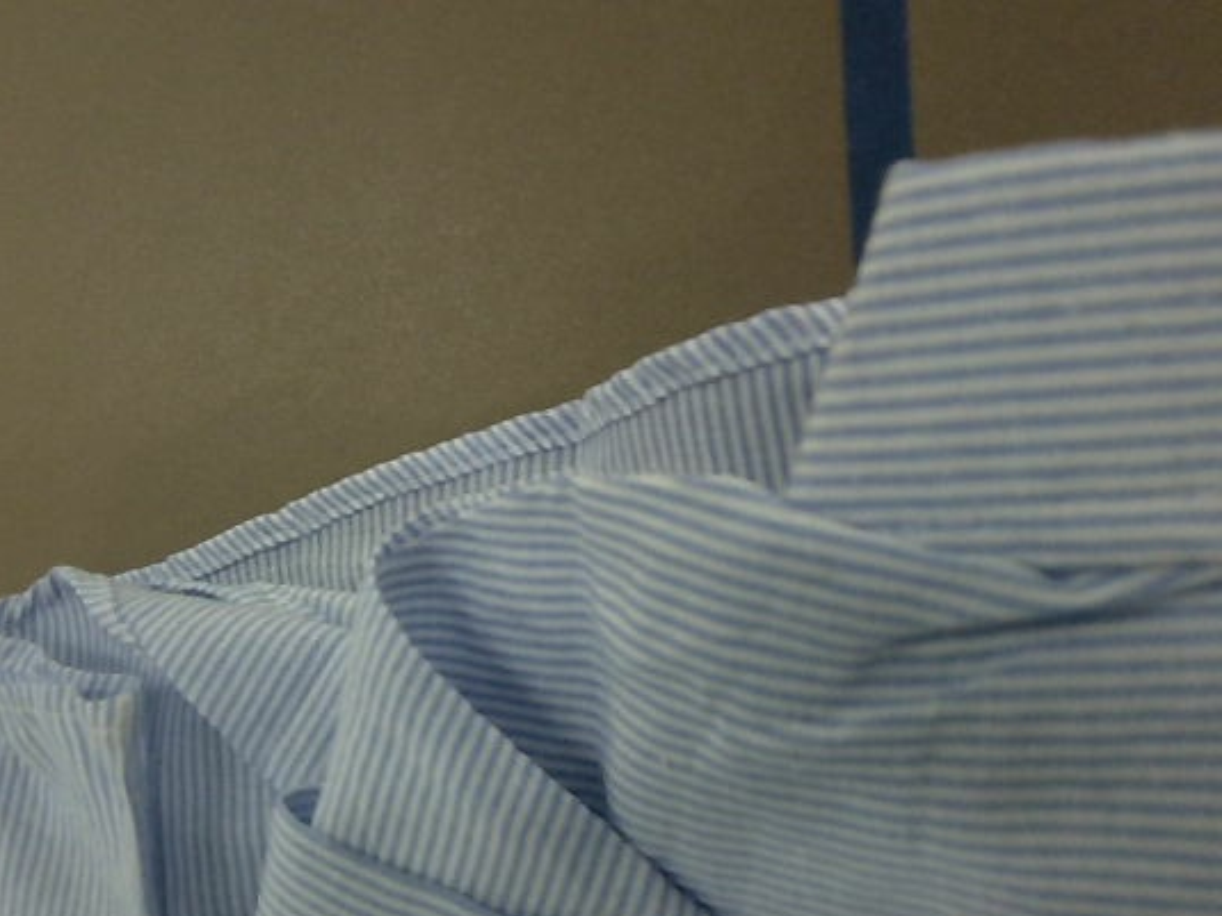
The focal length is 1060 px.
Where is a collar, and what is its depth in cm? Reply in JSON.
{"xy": [1022, 394], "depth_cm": 10.2}
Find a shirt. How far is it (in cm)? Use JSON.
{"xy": [727, 718], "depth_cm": 12.5}
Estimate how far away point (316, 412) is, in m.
0.212
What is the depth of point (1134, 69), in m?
0.152
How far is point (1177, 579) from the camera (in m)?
0.099
